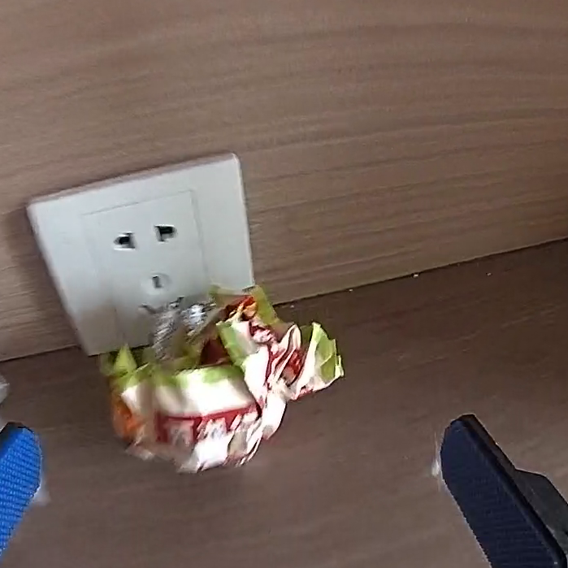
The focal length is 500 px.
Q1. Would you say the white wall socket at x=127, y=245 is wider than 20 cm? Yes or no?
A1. No

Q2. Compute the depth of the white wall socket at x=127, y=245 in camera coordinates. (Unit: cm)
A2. Roughly 20.1 cm

